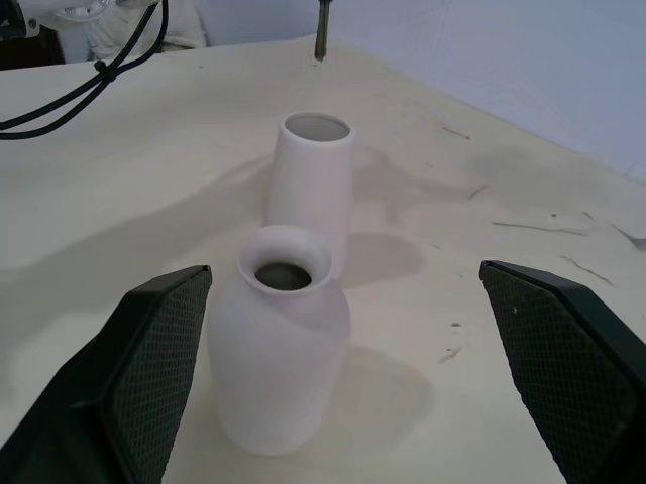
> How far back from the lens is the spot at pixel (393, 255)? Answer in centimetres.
39.8 cm
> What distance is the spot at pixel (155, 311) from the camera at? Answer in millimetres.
70 mm
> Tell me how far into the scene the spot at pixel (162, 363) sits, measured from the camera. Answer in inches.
2.8 in
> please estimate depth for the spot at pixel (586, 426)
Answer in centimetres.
6.4 cm
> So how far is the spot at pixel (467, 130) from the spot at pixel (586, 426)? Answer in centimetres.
66.7 cm
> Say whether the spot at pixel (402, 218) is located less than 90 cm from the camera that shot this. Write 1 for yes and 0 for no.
1
